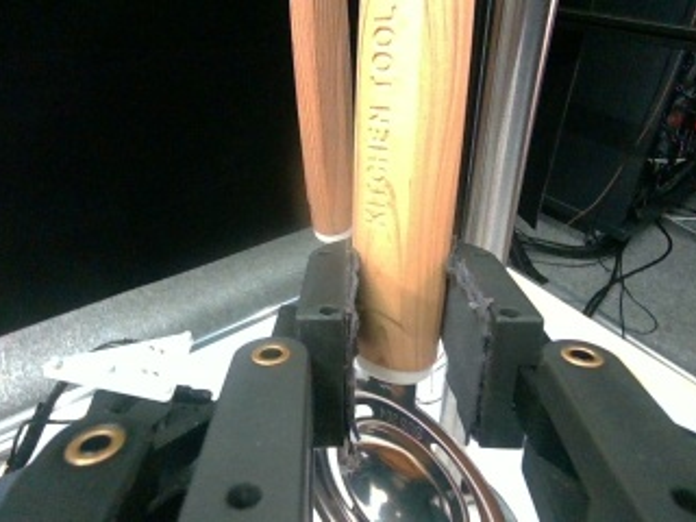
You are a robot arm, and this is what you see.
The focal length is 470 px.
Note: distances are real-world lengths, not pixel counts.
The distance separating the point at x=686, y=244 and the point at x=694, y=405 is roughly 4.9 feet.
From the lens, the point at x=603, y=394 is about 0.2 feet away.
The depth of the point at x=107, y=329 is 4.5 feet.
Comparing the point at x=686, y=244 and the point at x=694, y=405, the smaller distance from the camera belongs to the point at x=694, y=405.
